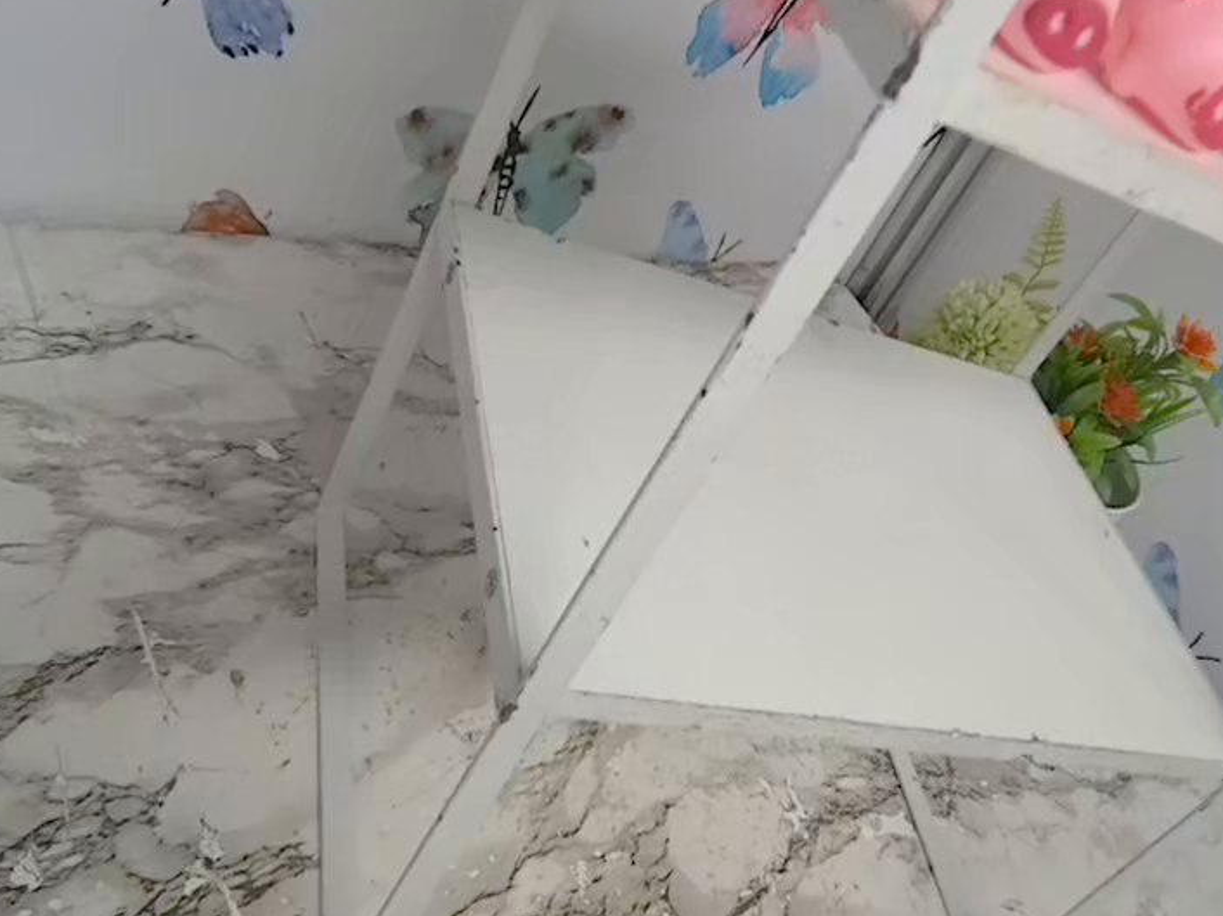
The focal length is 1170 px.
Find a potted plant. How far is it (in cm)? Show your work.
Position in the image: (1121, 383)
Edges: (1068, 331), (1167, 430)
Apparent size = √((1167 − 1068)² + (430 − 331)²) = 140 px
Real size ≈ 7.4 cm
Depth = focal length × real size ÷ apparent size = 1170 × 7.4 ÷ 140 = 61.8 cm
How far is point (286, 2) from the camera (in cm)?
54.1
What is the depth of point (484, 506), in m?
0.33
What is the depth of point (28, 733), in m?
0.39
